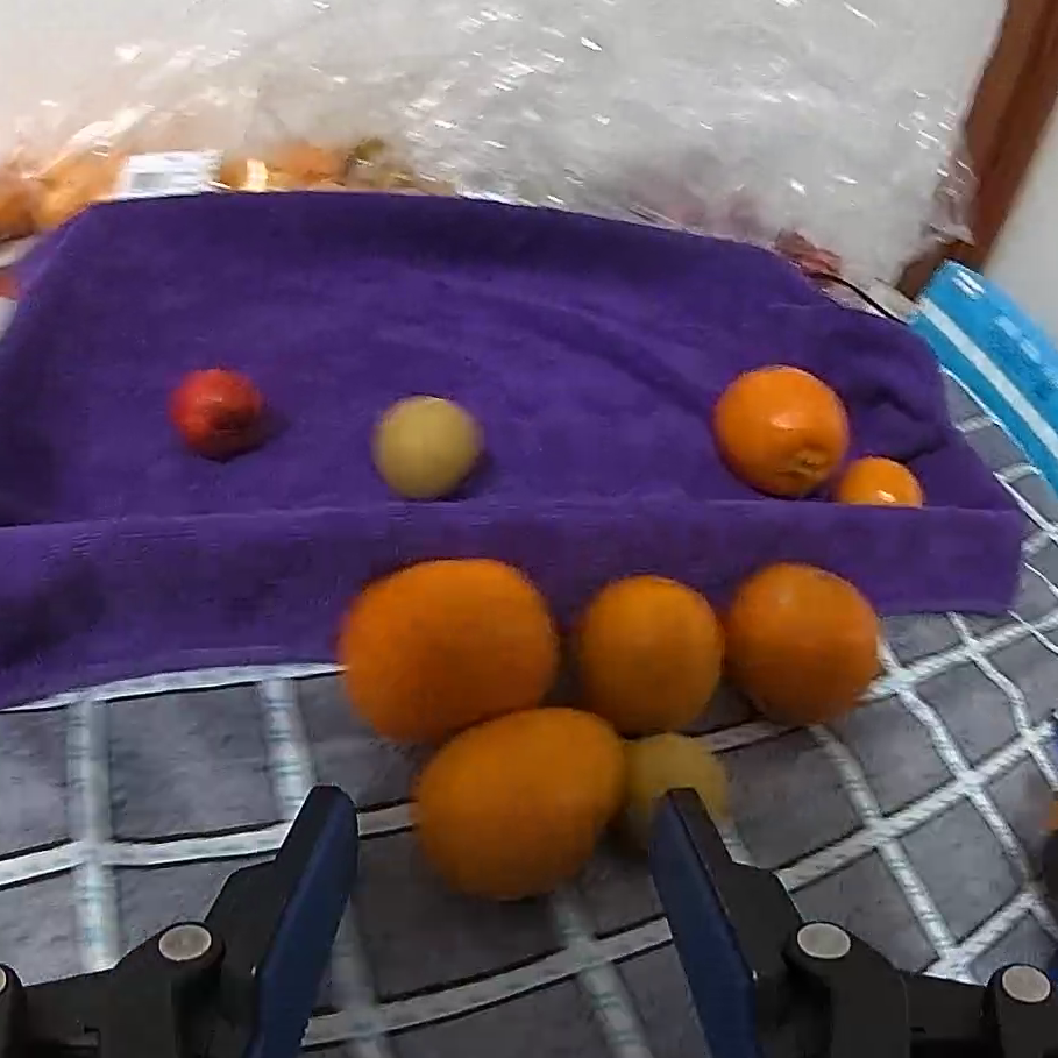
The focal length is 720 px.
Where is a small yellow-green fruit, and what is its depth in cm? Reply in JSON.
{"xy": [424, 441], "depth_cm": 17.2}
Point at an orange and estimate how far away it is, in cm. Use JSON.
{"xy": [444, 646], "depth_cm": 12.4}
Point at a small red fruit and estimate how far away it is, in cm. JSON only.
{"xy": [217, 410], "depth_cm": 16.9}
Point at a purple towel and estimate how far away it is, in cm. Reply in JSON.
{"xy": [62, 546], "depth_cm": 11.2}
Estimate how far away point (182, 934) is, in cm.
7.2
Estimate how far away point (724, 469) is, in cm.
22.9
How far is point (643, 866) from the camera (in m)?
0.137
